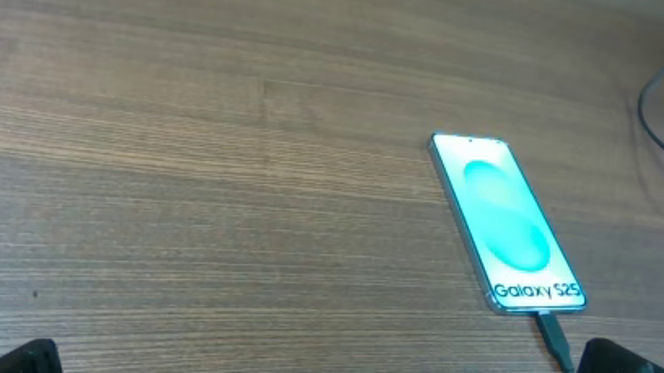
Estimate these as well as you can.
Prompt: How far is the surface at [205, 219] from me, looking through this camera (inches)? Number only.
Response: 11.5

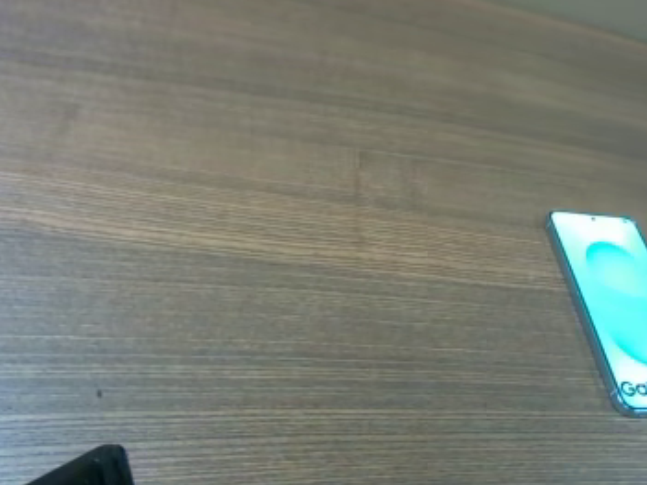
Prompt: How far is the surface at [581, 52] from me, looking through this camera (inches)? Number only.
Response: 22.4

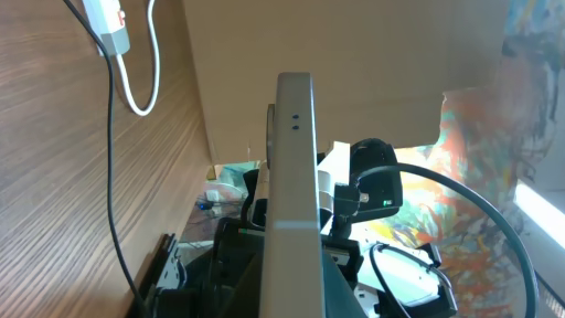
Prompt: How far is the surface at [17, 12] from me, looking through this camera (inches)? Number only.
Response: 13.3

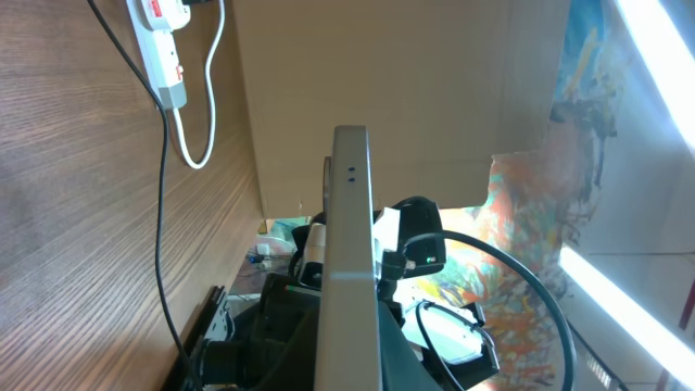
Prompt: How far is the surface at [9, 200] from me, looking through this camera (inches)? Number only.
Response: 10.5

